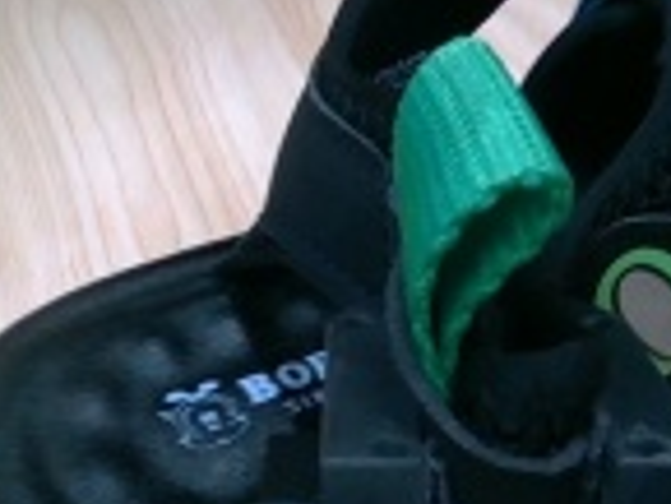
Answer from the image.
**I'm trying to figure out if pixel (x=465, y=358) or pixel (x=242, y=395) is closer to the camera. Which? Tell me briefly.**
Weighing pixel (x=465, y=358) against pixel (x=242, y=395) for camera distance, the nearer is pixel (x=465, y=358).

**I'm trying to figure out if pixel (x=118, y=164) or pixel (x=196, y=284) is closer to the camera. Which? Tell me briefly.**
Weighing pixel (x=118, y=164) against pixel (x=196, y=284) for camera distance, the nearer is pixel (x=196, y=284).

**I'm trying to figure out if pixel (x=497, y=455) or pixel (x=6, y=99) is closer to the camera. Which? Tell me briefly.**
Weighing pixel (x=497, y=455) against pixel (x=6, y=99) for camera distance, the nearer is pixel (x=497, y=455).

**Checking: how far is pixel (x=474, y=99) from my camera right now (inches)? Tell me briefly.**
The range from the camera to pixel (x=474, y=99) is 3.2 inches.

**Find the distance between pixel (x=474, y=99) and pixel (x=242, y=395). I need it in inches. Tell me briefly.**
A straight line from pixel (x=474, y=99) to pixel (x=242, y=395) would be 2.4 inches long.

